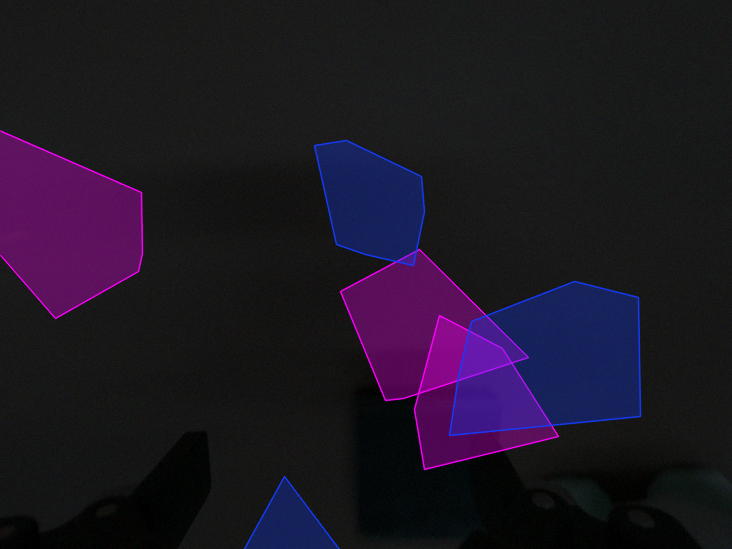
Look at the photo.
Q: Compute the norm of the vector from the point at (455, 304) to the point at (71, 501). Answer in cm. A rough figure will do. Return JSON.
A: {"value_cm": 24}
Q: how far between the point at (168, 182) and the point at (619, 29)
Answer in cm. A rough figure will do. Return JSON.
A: {"value_cm": 20}
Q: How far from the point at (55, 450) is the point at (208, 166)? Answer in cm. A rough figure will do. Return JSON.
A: {"value_cm": 18}
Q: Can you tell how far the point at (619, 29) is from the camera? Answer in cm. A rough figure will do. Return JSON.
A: {"value_cm": 18}
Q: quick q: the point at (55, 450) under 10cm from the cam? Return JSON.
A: {"value": false}
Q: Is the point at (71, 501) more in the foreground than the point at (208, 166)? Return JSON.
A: {"value": false}
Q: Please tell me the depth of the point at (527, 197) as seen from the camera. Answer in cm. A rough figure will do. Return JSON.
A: {"value_cm": 20}
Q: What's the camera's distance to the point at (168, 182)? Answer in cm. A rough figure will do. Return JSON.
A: {"value_cm": 20}
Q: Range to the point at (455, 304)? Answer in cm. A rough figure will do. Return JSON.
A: {"value_cm": 21}
